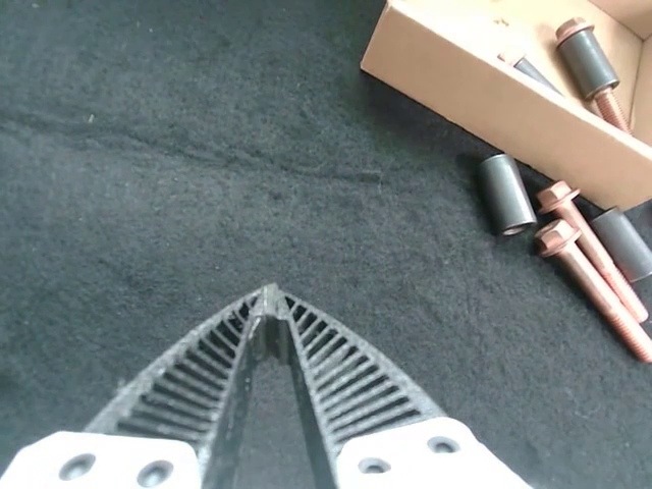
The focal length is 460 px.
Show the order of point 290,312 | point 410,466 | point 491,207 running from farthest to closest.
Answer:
point 491,207, point 290,312, point 410,466

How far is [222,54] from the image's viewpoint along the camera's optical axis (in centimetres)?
20.0

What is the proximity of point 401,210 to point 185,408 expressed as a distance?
0.131m

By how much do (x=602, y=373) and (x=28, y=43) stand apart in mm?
265

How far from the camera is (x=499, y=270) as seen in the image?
197 mm

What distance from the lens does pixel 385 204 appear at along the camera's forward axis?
194 millimetres

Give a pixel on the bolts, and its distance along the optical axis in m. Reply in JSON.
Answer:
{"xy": [558, 236], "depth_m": 0.196}

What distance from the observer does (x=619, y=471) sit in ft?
0.589

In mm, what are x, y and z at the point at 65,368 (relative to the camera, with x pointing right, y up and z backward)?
(-76, -40, -142)

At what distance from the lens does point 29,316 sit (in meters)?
0.145

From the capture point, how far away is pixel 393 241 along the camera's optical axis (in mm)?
188

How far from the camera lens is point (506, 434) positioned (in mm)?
172

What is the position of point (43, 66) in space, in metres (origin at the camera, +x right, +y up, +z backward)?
(-0.104, 0.065, -0.177)

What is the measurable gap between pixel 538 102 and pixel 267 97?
0.109 metres

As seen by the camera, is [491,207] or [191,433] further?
[491,207]

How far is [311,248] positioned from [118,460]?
0.114 metres

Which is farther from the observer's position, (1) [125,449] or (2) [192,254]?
(2) [192,254]

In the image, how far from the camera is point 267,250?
17.2cm
